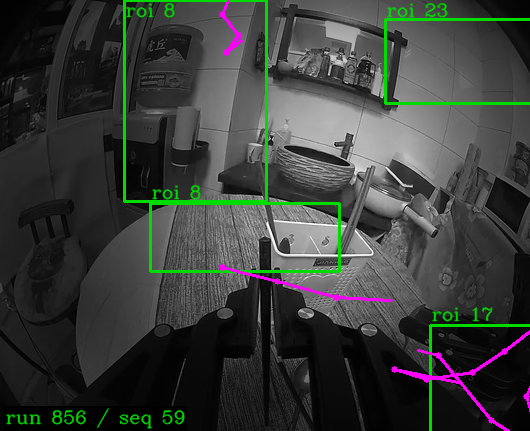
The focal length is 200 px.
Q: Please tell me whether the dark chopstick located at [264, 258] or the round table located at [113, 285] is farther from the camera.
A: The round table.
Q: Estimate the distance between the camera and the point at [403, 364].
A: 41 millimetres.
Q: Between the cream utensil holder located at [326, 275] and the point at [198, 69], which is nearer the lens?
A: The cream utensil holder located at [326, 275].
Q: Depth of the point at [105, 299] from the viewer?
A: 246 millimetres.
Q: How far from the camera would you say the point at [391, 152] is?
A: 1003 millimetres.
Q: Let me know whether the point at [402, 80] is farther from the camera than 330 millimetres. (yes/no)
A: Yes.
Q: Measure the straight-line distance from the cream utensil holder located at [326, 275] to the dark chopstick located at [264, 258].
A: 168 millimetres.
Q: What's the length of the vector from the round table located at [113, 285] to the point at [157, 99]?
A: 711 millimetres.
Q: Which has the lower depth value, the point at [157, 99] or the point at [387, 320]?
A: The point at [387, 320].
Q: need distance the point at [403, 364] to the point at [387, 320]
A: 380 millimetres.
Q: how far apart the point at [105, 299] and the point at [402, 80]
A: 1544 millimetres.
